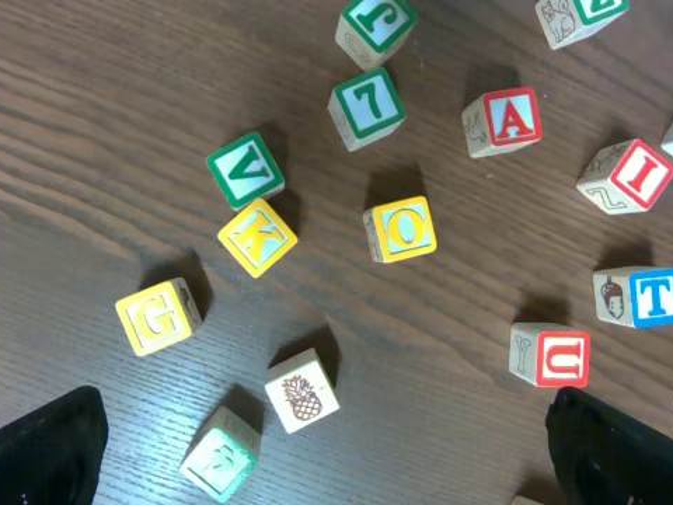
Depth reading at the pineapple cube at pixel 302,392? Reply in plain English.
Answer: About 23.2 cm from the camera.
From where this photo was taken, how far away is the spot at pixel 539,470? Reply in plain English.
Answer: 28.0 cm or so.
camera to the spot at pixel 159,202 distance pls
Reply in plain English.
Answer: That's 25.3 cm.
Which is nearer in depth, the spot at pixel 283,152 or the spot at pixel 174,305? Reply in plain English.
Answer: Should be the spot at pixel 174,305.
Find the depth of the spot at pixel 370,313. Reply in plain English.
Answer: About 26.7 cm.
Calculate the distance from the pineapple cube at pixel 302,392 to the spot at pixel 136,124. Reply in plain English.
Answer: I'd say 17.3 cm.
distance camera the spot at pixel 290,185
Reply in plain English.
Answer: That's 26.1 cm.
